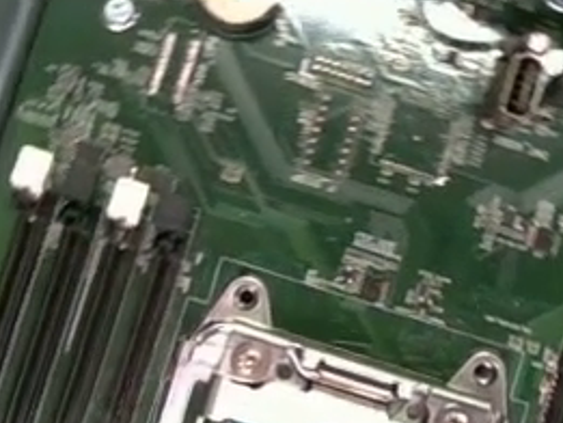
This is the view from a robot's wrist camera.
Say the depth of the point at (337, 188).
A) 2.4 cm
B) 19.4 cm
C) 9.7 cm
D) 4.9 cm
B)
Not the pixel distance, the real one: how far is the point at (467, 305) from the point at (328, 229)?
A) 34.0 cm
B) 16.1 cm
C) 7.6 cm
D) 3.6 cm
D)
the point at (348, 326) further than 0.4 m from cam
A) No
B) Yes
A)
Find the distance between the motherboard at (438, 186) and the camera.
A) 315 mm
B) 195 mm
B)
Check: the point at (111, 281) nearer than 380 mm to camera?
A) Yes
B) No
A)
